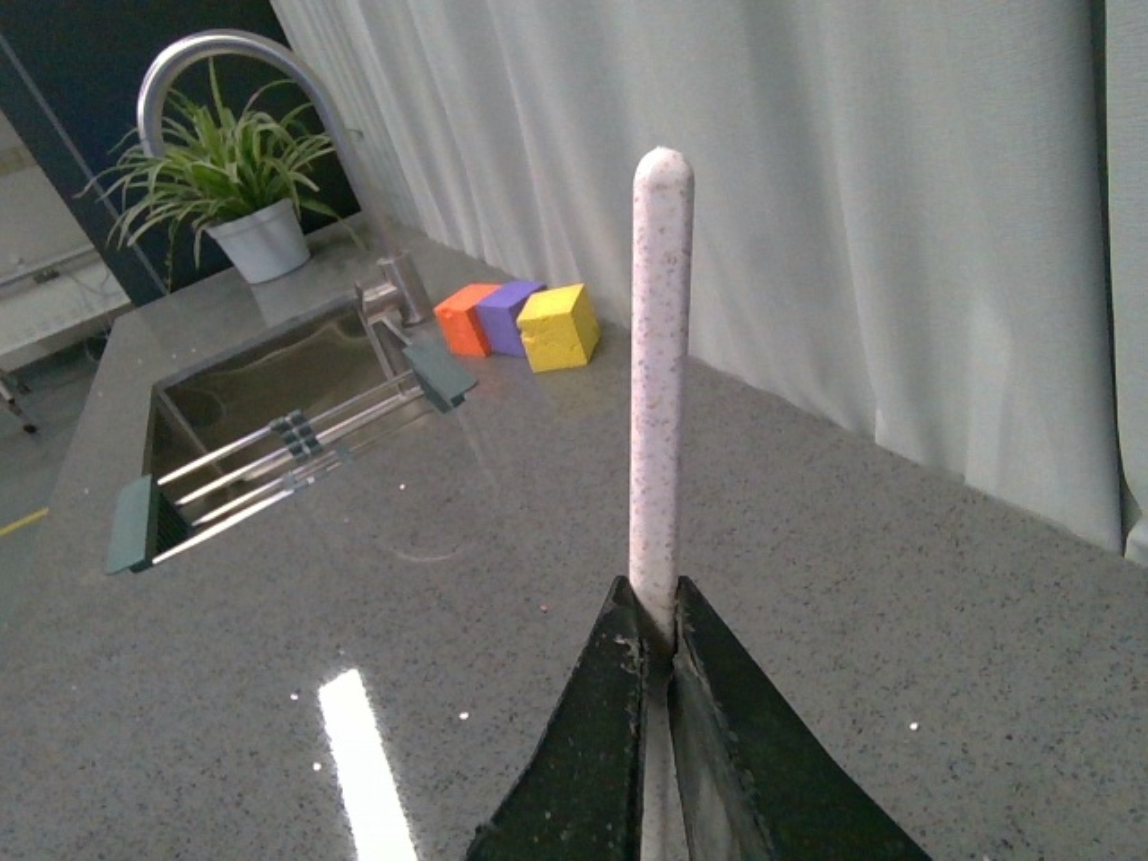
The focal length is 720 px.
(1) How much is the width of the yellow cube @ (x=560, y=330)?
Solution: 75 mm
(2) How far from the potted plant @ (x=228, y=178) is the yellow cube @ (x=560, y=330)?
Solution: 820 mm
